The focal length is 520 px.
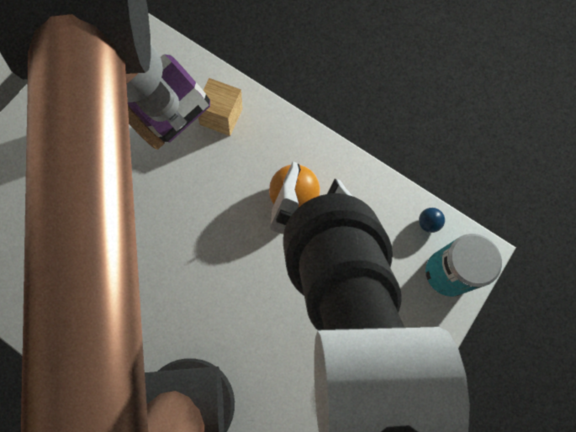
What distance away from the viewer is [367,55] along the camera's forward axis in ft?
5.548

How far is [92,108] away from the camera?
0.375 m

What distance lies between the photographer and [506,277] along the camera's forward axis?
151.3cm

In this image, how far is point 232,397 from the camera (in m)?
0.724

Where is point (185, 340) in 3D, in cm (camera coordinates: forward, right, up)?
(77.2, -15.2, -18.5)

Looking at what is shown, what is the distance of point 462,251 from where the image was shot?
0.719 metres

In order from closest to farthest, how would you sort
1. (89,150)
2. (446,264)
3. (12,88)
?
(89,150), (446,264), (12,88)

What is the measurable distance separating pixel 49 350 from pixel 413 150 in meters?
1.429

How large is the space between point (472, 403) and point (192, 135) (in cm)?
106.1

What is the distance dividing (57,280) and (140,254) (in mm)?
489

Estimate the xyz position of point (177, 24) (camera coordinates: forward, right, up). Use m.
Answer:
(1.686, -0.359, 0.623)

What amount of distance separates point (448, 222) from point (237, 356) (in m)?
0.394

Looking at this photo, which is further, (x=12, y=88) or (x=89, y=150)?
(x=12, y=88)

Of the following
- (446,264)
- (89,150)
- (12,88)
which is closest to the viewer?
(89,150)

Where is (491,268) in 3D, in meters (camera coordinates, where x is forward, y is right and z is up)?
(0.715, 0.275, -0.071)

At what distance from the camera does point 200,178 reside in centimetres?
84.4

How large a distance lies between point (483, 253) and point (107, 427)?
0.565 meters

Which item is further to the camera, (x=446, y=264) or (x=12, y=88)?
(x=12, y=88)

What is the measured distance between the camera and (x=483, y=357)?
1447 millimetres

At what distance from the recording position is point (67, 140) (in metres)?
0.359

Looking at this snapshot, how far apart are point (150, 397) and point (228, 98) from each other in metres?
0.455

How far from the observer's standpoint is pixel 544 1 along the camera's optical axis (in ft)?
5.860
